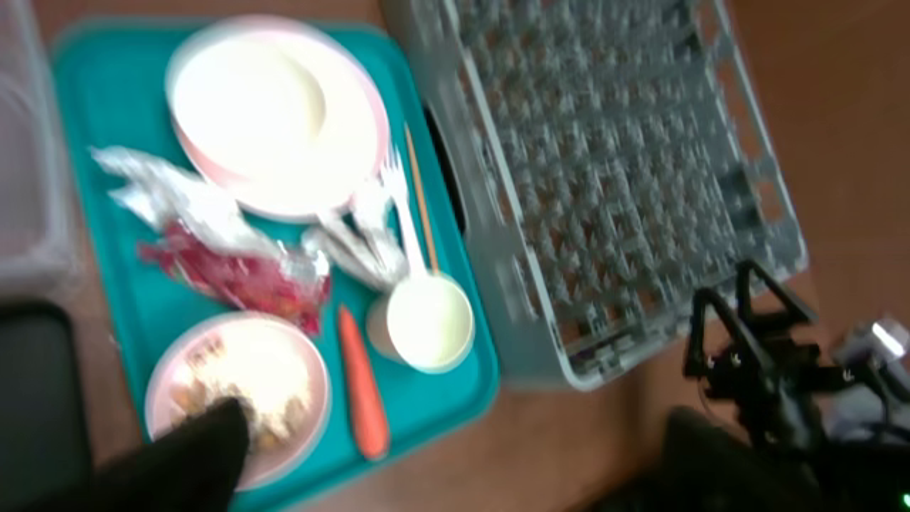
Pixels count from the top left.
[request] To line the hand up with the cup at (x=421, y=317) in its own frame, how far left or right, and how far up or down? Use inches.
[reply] Aligning the claw with the cup at (x=421, y=317) in the gripper frame takes 1.1 in left and 5.4 in down.
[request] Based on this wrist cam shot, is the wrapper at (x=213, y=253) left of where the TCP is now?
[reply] yep
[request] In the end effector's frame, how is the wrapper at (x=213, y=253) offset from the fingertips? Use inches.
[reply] It's 7.4 in left, 3.2 in down and 9.8 in forward in the gripper's frame.
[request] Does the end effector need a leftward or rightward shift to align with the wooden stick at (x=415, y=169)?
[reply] Left for the wooden stick at (x=415, y=169).
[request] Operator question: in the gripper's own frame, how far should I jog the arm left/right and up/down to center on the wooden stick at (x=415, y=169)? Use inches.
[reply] Shift 1.7 in left and 2.3 in down.
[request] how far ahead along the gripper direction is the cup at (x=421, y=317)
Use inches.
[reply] I'd say 9.7 in.
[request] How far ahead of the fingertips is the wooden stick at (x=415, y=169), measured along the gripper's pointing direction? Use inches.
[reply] Looks like 15.8 in.
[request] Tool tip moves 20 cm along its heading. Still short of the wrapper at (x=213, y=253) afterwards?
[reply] yep
